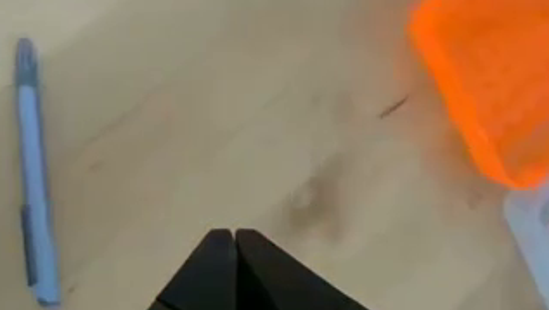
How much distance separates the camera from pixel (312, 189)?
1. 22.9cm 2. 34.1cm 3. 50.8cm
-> 2.
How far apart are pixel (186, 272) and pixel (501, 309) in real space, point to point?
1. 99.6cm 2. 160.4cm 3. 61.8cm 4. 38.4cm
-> 4.
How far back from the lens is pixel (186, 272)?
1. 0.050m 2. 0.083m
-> 2.
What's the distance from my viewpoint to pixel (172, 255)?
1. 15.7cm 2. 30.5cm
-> 2.
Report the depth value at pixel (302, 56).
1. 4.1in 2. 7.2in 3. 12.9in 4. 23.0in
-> 3.
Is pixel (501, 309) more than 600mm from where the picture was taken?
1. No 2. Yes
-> 1.
